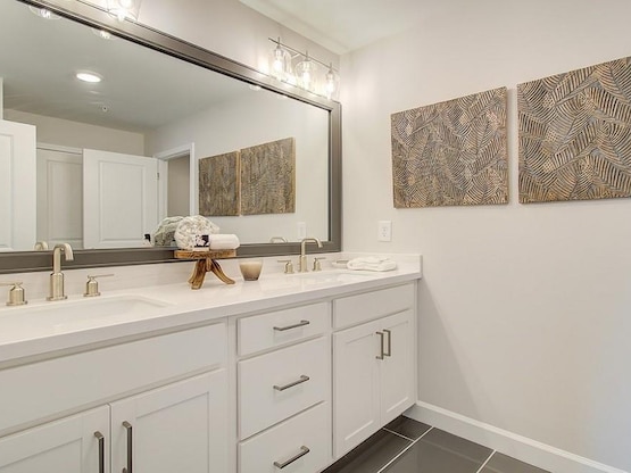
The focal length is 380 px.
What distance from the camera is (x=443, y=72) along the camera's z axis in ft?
6.60

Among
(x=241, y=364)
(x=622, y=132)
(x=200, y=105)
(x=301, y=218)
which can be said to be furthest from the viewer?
(x=301, y=218)

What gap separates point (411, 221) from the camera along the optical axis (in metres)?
2.15

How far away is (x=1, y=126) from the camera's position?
1.23m

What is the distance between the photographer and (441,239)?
6.67 ft

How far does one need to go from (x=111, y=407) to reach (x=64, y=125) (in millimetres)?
1021

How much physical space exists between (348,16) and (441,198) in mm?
1107

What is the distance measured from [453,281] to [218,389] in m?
1.34

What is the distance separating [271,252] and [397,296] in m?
0.72

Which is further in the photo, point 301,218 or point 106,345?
point 301,218

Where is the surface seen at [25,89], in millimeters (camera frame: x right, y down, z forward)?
(-995, -505, 1286)

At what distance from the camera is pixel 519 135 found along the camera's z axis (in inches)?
68.6

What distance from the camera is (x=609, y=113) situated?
151cm

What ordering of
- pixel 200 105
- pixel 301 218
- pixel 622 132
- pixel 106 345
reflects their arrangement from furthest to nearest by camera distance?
pixel 301 218
pixel 200 105
pixel 622 132
pixel 106 345

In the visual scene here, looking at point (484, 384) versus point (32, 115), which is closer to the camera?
point (32, 115)

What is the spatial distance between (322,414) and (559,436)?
108 centimetres

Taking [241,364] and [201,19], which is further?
[201,19]

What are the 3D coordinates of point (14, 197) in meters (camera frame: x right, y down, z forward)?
(-1.01, -0.13, 1.25)

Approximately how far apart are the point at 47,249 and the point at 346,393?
1.28 m

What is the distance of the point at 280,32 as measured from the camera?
209cm

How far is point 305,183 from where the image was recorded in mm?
2340

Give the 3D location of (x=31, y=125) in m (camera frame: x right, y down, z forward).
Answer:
(-0.98, -0.38, 1.29)

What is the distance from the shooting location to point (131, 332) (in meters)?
0.96
